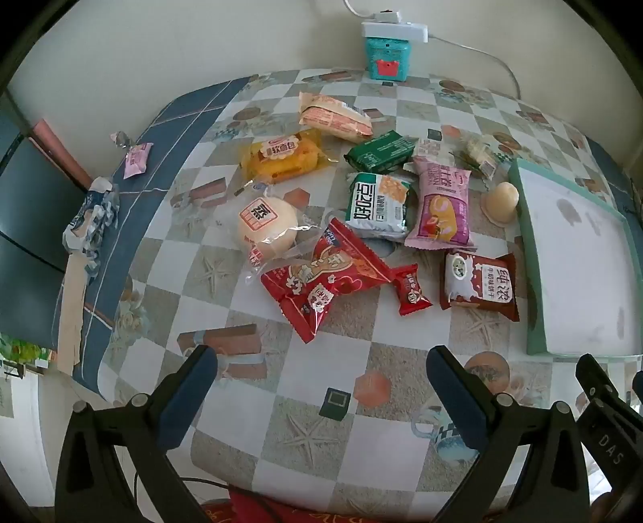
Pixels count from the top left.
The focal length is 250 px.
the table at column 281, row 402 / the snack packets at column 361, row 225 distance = 17 centimetres.
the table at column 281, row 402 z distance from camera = 19 centimetres.
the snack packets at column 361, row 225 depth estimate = 21 centimetres.
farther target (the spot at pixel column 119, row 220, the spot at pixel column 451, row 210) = The spot at pixel column 119, row 220.
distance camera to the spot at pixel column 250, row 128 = 34 centimetres.
